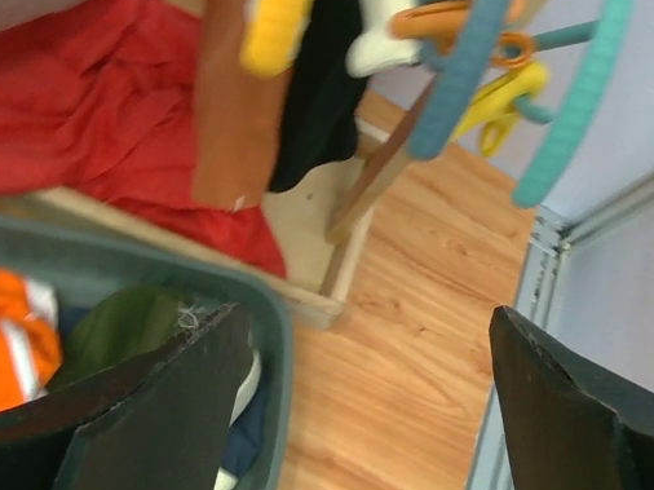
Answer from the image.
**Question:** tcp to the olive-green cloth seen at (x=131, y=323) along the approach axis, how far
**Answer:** About 17 cm.

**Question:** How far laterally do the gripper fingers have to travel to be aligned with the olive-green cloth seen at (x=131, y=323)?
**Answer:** Probably 21 cm left.

